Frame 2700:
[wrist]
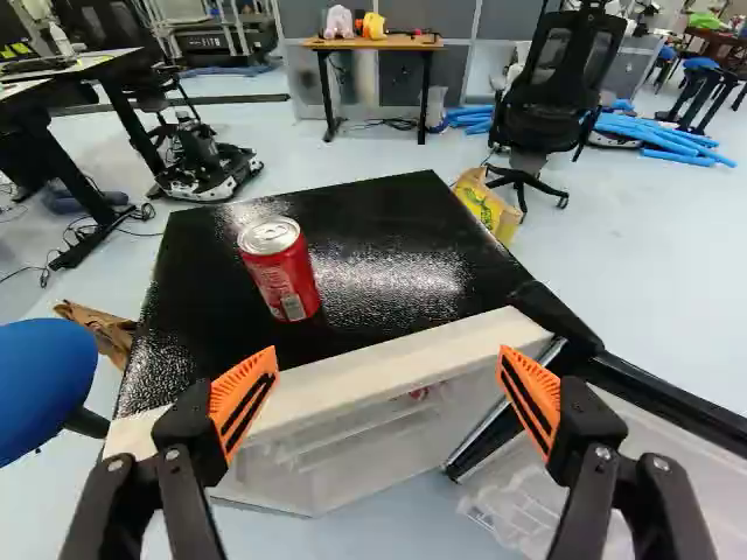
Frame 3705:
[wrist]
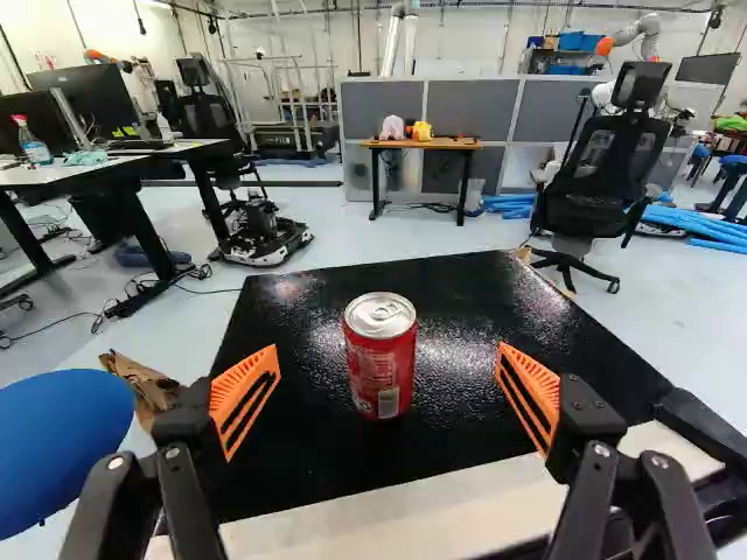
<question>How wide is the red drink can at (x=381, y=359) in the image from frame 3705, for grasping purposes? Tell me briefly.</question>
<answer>About 5.3 centimetres across.</answer>
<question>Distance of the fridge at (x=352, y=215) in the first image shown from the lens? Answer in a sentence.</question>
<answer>The depth is 44.5 centimetres.</answer>
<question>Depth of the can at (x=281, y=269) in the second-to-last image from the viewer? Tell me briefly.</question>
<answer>About 24.7 centimetres.</answer>
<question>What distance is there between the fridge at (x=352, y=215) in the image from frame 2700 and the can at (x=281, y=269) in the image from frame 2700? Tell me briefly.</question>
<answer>approx 22.5 centimetres</answer>
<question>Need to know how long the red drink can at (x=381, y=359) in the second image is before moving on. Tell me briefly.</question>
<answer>Maybe 10.9 centimetres.</answer>
